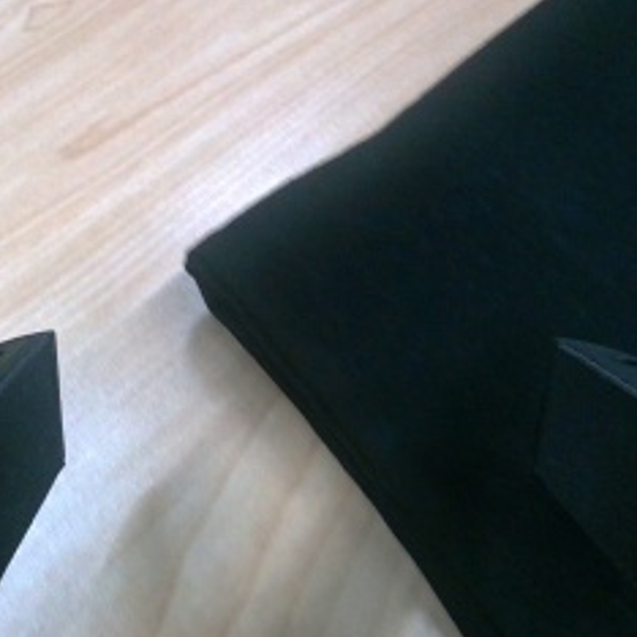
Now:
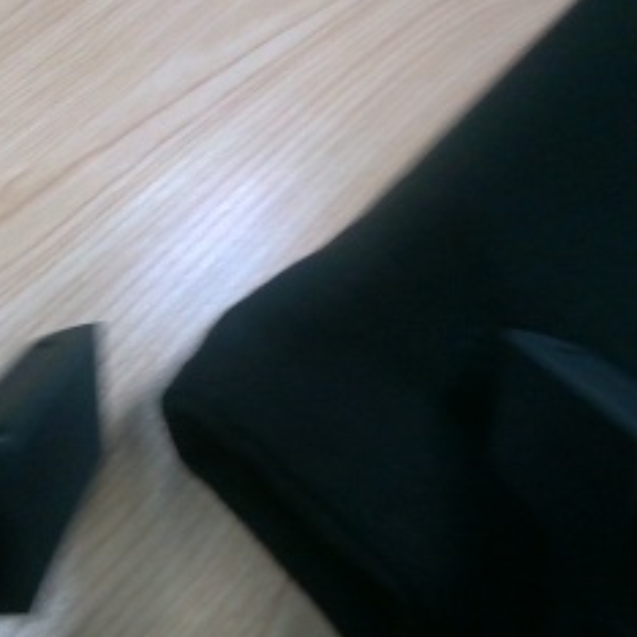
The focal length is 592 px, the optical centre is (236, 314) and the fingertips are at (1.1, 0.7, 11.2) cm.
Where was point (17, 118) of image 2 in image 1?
[103, 77]
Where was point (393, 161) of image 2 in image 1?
[391, 112]
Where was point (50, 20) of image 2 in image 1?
[131, 5]
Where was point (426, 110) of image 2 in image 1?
[425, 77]
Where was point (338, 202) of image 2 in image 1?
[345, 145]
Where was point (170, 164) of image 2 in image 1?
[217, 113]
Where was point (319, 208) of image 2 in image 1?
[329, 149]
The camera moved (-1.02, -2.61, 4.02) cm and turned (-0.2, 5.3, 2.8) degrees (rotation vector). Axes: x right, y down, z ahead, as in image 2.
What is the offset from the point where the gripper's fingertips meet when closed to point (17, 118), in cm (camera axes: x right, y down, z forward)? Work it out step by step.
Same point in image 1: (103, 77)
Lens distortion: small
Corrected for the turn = (103, 77) rotated by (0.2, -5.3, -2.8) degrees = (32, 77)
Parallax in y = 77 - 118 = -41 px
Pixels from centre = 77 - 314 = -237 px
Depth = (focal length * move down - pixels from centre * move ahead) / parallax = (592 * (-2.61) - (-237) * 4.02) / (-41) = (-1545.12 - (-952.74)) / (-41) = -592.38 / (-41) = 14.4 cm
Right of the camera = (x - centre x) * depth / focal length = (17 - 236) * 14.4 / 592 = -5.3 cm
Down from the camera = (y - centre y) * depth / focal length = (118 - 314) * 14.4 / 592 = -4.8 cm
From the fingertips = (right, down, depth) - fingertips = (-5.3, -4.8, 14.4) - (1.1, 0.7, 11.2) = (-6.4, -5.5, 3.2) cm
Is that point where the fingertips would close? no
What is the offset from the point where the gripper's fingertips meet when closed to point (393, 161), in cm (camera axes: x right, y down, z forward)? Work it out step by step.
Same point in image 1: (391, 112)
Lens distortion: small
Corrected for the turn = (391, 112) rotated by (0.2, -5.3, -2.8) degrees = (324, 108)
Parallax in x = 324 - 393 = -69 px
Pixels from centre = 324 - 236 = 88 px
Depth = (focal length * move right - pixels from centre * move ahead) / parallax = (592 * (-1.02) - 88 * 4.02) / (-69) = (-603.84 - 353.76) / (-69) = -957.6 / (-69) = 13.9 cm
Right of the camera = (x - centre x) * depth / focal length = (393 - 236) * 13.9 / 592 = 3.7 cm
Down from the camera = (y - centre y) * depth / focal length = (161 - 314) * 13.9 / 592 = -3.6 cm
From the fingertips = (right, down, depth) - fingertips = (3.7, -3.6, 13.9) - (1.1, 0.7, 11.2) = (2.6, -4.3, 2.7) cm
Is that point where the fingertips would close? no
